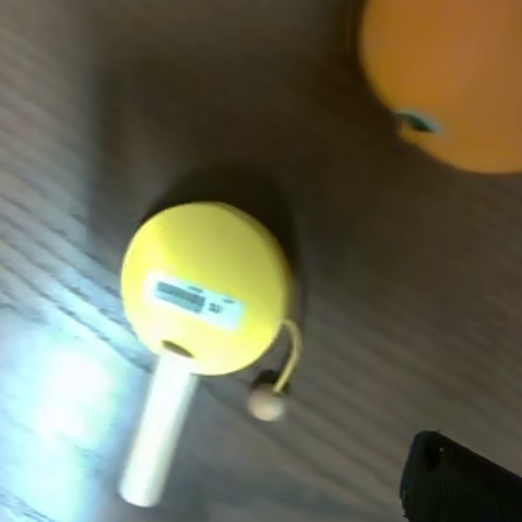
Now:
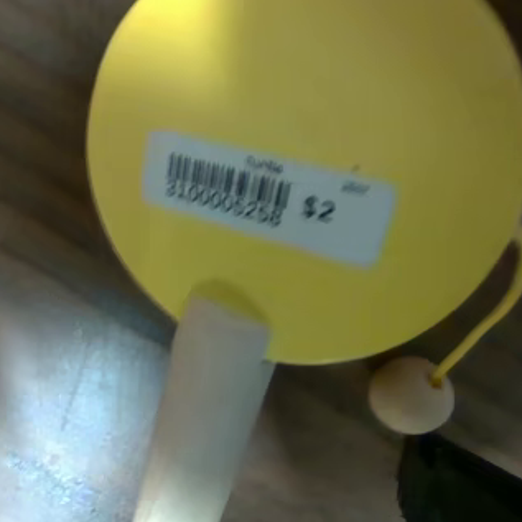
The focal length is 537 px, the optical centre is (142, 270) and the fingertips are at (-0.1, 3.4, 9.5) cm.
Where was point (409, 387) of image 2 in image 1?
[264, 397]
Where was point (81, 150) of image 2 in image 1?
[119, 276]
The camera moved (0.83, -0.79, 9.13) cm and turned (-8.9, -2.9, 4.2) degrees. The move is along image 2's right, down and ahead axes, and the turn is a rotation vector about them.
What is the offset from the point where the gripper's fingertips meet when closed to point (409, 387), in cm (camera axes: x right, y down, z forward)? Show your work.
In image 1: (264, 397)
Lens distortion: small
Without the rotation = (264, 397) rotated by (8.9, 2.9, -4.2) degrees = (296, 302)
Parallax in x = 296 − 409 = -113 px
Pixels from centre = 296 − 142 = 154 px
Depth = (focal length × move right − pixels from centre × move ahead) / parallax = (537 × 0.83 − 154 × 9.13) / (-113) = (445.71 − 1406.02) / (-113) = -960.31 / (-113) = 8.5 cm
Right of the camera = (x − centre x) × depth / focal length = (409 − 142) × 8.5 / 537 = 4.2 cm
Down from the camera = (y − centre y) × depth / focal length = (387 − 270) × 8.5 / 537 = 1.9 cm
From the fingertips = (right, down, depth) − fingertips = (4.2, 1.9, 8.5) − (-0.1, 3.4, 9.5) = (4.3, -1.5, -1.0) cm
Between the fingers? no
